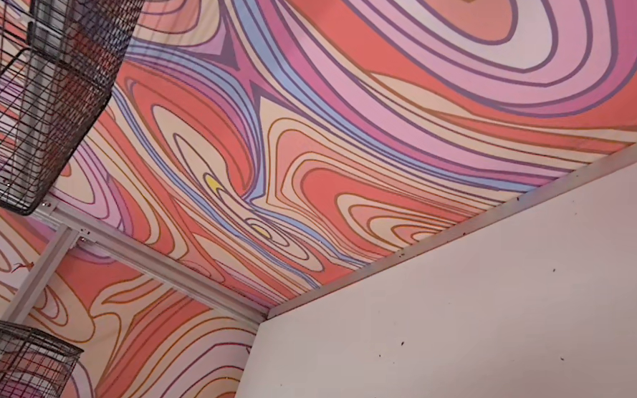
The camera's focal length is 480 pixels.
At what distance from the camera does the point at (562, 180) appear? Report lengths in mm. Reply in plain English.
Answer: Along the camera's viewing axis, the point at (562, 180) is 450 millimetres out.
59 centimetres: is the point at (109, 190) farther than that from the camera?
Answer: Yes.
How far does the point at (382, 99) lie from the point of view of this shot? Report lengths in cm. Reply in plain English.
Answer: The distance from the camera to the point at (382, 99) is 47 centimetres.
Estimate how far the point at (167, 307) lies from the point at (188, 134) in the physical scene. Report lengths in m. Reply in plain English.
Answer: In the real scene, the point at (188, 134) and the point at (167, 307) are separated by 0.42 metres, point to point.
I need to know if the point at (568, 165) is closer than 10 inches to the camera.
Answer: No.
